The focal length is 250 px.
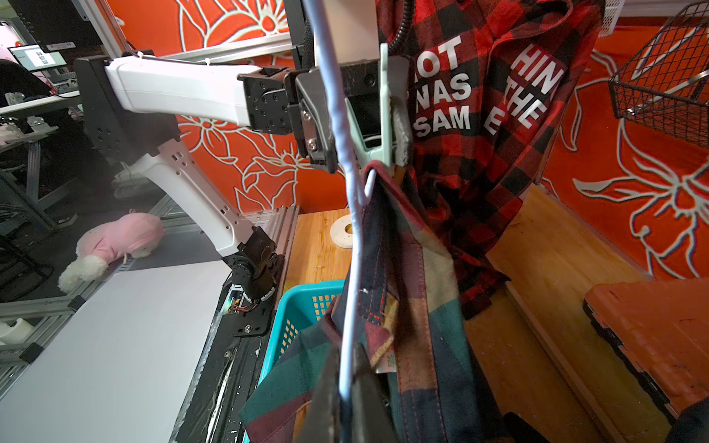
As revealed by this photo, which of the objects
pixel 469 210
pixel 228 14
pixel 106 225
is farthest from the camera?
pixel 106 225

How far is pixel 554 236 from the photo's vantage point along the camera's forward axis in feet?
1.868

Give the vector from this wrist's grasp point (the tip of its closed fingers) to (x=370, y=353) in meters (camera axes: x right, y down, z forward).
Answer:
(0.010, 0.007, 0.017)

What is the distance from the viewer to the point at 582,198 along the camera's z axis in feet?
2.028

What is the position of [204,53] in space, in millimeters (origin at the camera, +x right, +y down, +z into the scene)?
(-325, -347, 567)

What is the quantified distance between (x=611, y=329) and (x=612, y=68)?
1.613ft

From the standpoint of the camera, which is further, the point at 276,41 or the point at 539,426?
the point at 276,41

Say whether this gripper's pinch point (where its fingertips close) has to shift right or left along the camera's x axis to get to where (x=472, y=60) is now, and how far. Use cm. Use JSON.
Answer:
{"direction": "right", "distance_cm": 18.2}

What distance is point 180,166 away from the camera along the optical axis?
38.1 centimetres

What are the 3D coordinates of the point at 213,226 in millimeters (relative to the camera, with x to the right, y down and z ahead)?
(-227, 17, 423)

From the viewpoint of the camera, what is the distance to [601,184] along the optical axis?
56.8 cm

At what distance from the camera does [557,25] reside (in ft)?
1.071

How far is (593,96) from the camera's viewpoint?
0.564 metres

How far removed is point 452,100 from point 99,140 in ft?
1.701

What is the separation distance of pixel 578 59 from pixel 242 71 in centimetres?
48.8

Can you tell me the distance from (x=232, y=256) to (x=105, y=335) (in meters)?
0.365

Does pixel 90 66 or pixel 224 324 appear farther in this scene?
pixel 224 324

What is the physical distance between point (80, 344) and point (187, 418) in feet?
1.118

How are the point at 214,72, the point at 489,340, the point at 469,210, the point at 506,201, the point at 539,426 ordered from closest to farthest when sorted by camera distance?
the point at 214,72 < the point at 539,426 < the point at 489,340 < the point at 506,201 < the point at 469,210

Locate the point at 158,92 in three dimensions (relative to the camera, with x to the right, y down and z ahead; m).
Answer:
(-0.225, -0.137, 0.297)

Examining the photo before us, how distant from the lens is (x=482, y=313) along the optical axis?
45.7 cm

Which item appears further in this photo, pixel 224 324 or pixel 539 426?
pixel 224 324

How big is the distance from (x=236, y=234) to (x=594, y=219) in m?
0.800

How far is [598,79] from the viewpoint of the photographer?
0.547 m

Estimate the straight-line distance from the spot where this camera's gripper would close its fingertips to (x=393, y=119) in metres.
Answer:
0.124

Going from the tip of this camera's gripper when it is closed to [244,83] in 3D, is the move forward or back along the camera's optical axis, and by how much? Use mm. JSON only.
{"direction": "forward", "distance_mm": 172}

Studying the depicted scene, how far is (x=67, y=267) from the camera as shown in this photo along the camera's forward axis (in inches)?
27.04
